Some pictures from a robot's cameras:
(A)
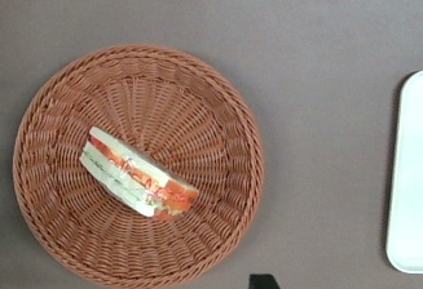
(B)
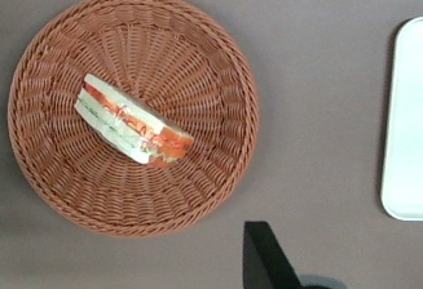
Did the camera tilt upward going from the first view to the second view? No
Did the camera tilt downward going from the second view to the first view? No
